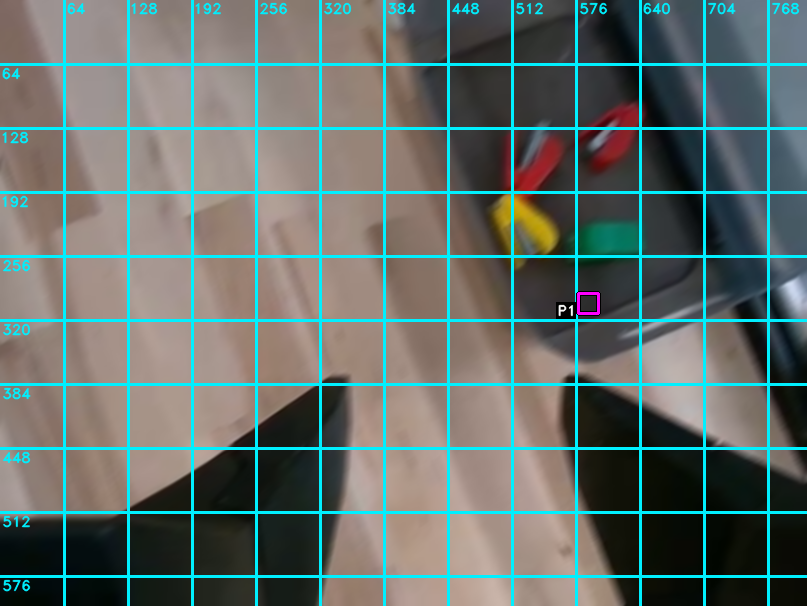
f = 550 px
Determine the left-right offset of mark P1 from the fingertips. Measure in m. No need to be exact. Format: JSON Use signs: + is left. {"left_m": -0.09}
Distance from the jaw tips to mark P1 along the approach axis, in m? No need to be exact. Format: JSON {"estimate_m": 0.19}
